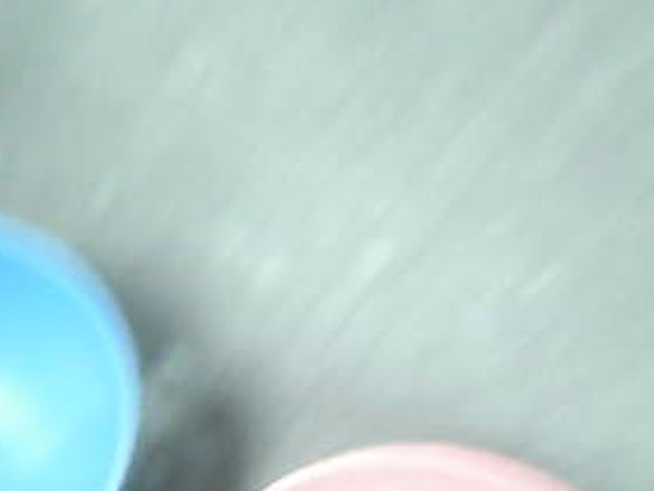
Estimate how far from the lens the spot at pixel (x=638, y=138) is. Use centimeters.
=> 46.2 centimeters
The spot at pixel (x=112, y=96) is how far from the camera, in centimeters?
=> 46.4 centimeters
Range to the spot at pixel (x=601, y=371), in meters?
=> 0.398 meters
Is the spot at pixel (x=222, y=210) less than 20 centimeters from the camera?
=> no
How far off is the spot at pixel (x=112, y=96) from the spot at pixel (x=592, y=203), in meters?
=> 0.209 meters
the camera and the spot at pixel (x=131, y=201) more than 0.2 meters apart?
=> yes
